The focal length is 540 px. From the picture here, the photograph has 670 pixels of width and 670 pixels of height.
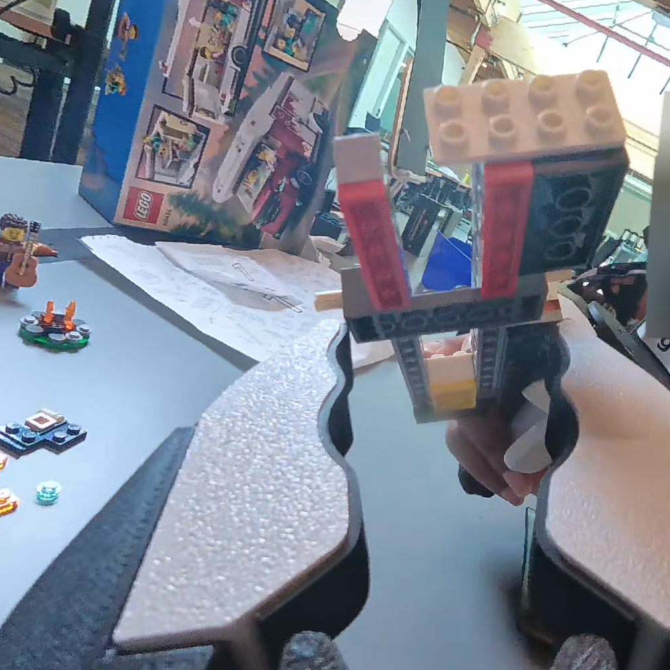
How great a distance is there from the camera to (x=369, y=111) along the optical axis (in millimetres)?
4875

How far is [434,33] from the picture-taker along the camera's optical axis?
1.225m

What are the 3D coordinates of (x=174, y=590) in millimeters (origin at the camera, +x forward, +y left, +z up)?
(70, 18, -32)

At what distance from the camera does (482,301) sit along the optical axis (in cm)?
10.8

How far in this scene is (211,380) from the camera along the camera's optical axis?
14.33 inches

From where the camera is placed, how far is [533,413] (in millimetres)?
209

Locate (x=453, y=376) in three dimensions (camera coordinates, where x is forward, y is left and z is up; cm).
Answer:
(14.7, -3.5, -1.2)

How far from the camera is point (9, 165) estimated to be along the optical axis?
0.585m

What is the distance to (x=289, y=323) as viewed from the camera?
48.1cm

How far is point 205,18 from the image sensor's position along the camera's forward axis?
503 millimetres

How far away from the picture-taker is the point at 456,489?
34.5 centimetres
